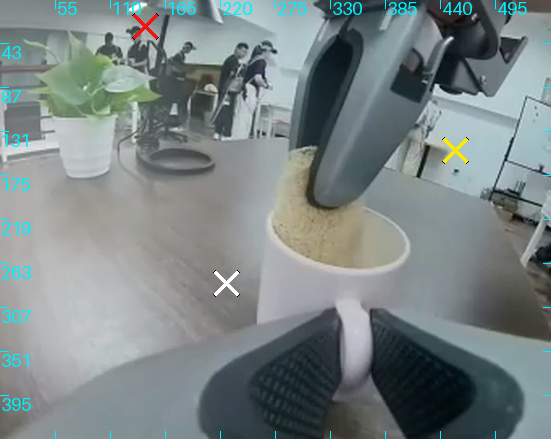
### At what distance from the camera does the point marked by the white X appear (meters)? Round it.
around 0.2 m

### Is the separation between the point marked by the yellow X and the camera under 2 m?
no

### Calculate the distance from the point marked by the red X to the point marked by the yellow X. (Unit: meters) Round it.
around 5.5 m

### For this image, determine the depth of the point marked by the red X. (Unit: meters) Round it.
around 3.4 m

